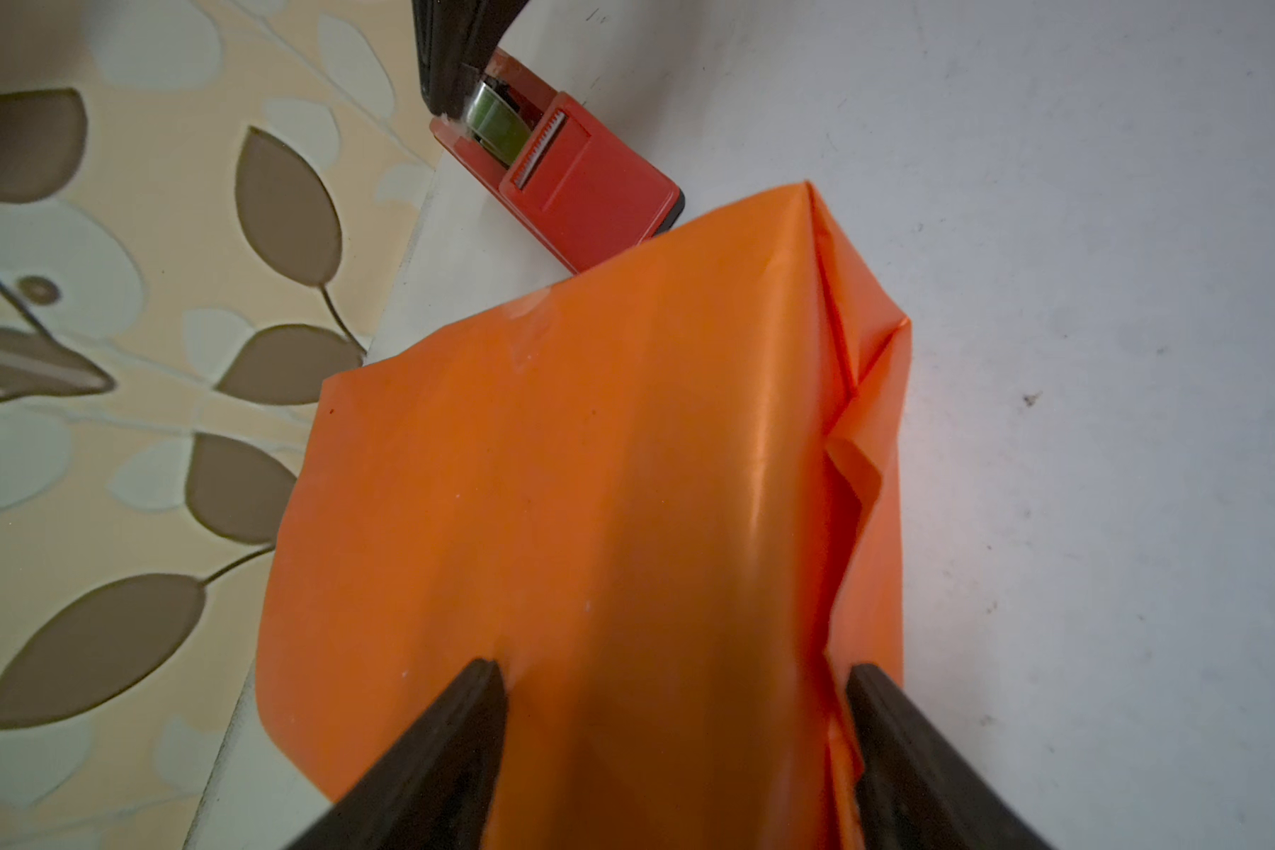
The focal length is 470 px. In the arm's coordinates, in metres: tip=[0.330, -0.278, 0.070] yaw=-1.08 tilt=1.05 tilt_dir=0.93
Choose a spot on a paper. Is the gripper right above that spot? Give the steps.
Paper: pixel (589, 440)
Going straight down, the gripper lands at: (674, 699)
Gap right in the picture ~ -0.009 m
Gap up in the picture ~ 0.048 m
Picture right, in the arm's axes = (cos(yaw), sin(yaw)) = (cos(-1.08), sin(-1.08)) = (0.471, -0.882)
Picture up, in the arm's axes = (-sin(yaw), cos(yaw)) = (0.882, 0.471)
Move = gap right * picture right + gap up * picture up = -0.009 * (0.471, -0.882) + 0.048 * (0.882, 0.471) = (0.038, 0.031) m
New position = tip + move = (0.330, -0.278) + (0.038, 0.031) = (0.368, -0.247) m
Length of the move = sqrt(0.038**2 + 0.031**2) = 0.049 m
Lined up (within 0.02 m)? 0.049 >= 0.02, so no
